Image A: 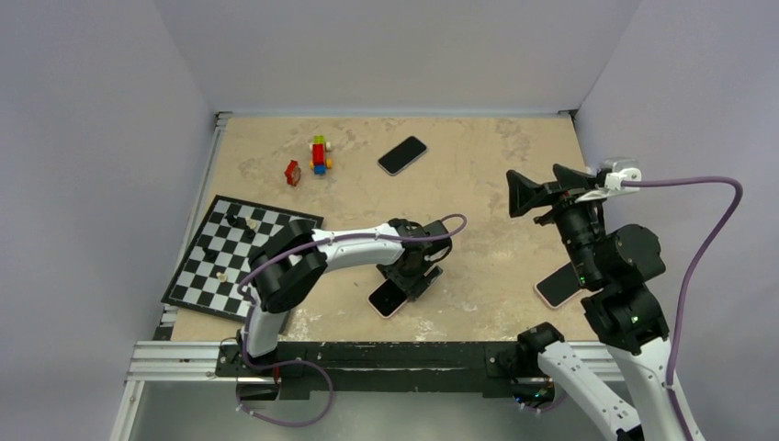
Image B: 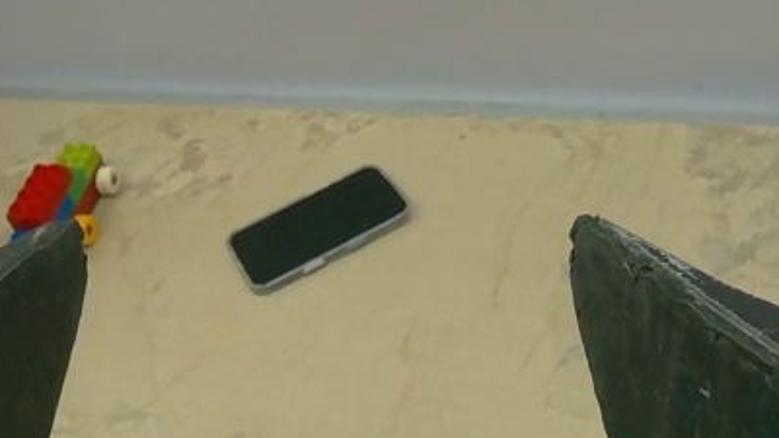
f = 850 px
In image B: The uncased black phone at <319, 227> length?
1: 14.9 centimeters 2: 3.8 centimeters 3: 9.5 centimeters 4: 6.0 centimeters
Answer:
1
